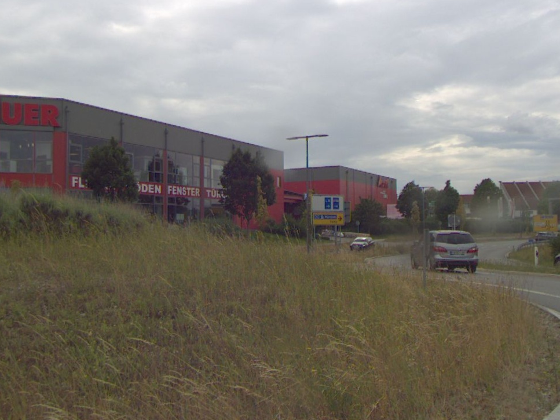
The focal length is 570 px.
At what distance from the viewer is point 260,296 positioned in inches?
285

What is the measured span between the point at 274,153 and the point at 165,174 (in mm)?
24853

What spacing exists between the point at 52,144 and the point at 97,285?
43049 mm

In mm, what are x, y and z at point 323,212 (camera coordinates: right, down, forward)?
(2283, 127, 31641)

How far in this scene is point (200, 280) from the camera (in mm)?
6971

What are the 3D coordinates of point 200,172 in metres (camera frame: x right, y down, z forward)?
(-9.14, -4.09, 63.88)

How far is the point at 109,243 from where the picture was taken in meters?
9.49

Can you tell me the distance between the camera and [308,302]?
287 inches

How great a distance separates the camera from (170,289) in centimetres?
660

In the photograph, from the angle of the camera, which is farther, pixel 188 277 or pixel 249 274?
pixel 249 274

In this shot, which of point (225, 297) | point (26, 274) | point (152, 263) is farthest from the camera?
point (152, 263)

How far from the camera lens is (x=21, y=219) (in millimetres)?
8966

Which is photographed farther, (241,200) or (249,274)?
(241,200)

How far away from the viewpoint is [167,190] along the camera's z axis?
5842cm

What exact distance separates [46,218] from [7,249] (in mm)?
2195

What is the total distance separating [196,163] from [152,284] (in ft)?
191

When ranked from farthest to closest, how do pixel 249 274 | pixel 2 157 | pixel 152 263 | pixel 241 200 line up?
1. pixel 241 200
2. pixel 2 157
3. pixel 249 274
4. pixel 152 263

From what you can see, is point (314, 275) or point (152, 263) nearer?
point (152, 263)

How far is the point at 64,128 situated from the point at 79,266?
42.7 metres

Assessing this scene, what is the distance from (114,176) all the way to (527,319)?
36504 millimetres

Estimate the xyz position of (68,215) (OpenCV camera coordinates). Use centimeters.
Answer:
(-377, 9, 982)

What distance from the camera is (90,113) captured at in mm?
48589

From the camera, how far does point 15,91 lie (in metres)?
44.1
